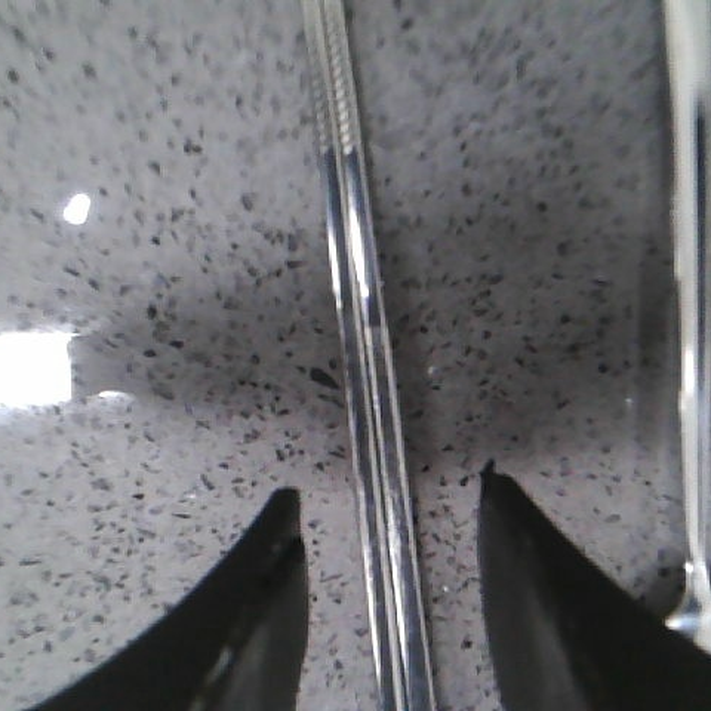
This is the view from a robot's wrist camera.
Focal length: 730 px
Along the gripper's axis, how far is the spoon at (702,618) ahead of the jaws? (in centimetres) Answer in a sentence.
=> For the fingertips to be even with the spoon at (702,618), the arm must advance 4.7 centimetres.
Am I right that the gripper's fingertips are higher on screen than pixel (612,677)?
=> Yes.
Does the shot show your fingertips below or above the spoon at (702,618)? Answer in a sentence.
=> In the shot, the fingertips are above the spoon at (702,618).
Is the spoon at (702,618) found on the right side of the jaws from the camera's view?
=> Yes.
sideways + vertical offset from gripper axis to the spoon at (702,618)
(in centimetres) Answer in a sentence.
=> Aligning the claw with the spoon at (702,618) in the end effector's frame takes 7.6 centimetres right and 5.7 centimetres down.
